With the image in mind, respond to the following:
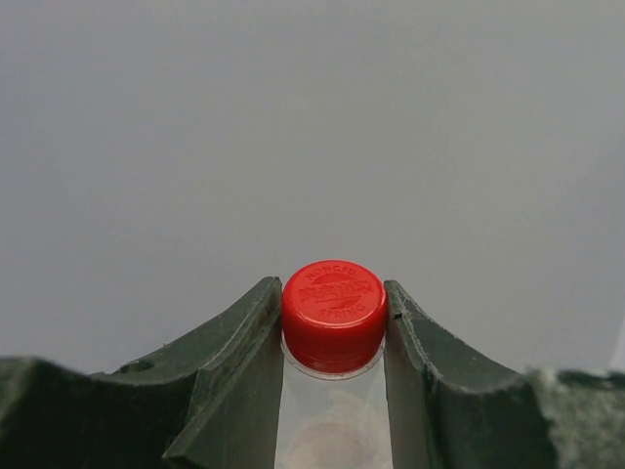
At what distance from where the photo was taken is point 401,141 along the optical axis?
49.4 centimetres

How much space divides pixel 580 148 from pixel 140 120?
0.565 metres

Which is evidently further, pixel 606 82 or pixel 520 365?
pixel 520 365

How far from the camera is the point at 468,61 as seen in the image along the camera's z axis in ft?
1.591

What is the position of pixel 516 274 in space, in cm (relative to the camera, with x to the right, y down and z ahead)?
(30.1, 5.8, 59.9)

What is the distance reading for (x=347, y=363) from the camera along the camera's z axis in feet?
0.391

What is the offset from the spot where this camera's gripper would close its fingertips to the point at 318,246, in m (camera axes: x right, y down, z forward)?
(0.001, -0.004, 0.346)

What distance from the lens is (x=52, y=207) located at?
404mm

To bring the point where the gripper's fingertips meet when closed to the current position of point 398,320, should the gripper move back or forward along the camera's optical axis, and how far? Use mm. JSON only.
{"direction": "back", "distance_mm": 47}

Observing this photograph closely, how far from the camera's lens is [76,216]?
16.21 inches

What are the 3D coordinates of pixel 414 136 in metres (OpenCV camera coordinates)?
(0.122, -0.117, 0.496)

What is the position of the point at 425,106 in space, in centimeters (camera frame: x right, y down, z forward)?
(13.3, -15.0, 48.8)

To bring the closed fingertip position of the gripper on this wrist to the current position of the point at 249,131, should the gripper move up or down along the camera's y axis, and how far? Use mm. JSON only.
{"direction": "up", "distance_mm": 125}

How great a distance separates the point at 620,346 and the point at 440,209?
0.497 meters

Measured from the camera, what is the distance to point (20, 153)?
15.27 inches

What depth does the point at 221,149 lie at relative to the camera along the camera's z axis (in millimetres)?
438

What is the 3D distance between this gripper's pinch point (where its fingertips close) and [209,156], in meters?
0.323

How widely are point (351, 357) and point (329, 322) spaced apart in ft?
0.043

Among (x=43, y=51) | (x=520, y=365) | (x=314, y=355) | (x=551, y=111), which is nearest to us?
(x=314, y=355)

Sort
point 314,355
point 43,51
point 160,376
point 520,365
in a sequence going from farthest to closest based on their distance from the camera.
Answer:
point 520,365 > point 43,51 > point 314,355 > point 160,376

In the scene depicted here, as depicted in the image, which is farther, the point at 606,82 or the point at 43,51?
the point at 606,82

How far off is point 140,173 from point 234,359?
0.379 meters

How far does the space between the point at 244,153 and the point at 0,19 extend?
22.0 centimetres

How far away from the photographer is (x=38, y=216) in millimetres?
403

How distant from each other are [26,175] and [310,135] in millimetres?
265

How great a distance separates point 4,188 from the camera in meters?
0.389

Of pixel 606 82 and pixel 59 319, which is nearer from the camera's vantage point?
pixel 59 319
